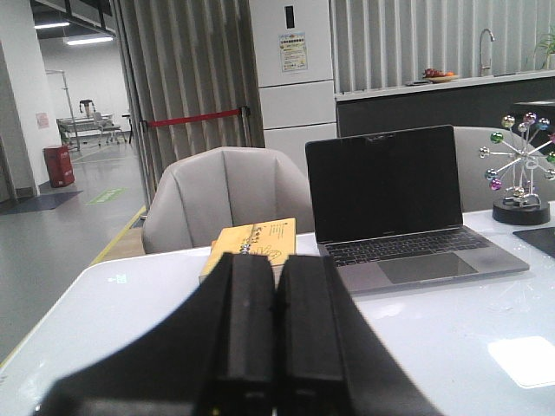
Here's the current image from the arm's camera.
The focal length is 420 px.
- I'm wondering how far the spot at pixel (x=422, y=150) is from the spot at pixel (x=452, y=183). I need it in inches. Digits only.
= 3.5
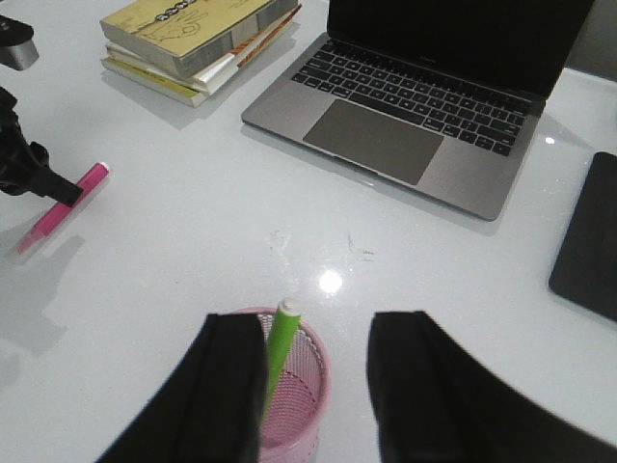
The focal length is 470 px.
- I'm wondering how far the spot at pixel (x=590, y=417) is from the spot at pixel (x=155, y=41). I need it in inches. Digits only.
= 21.7
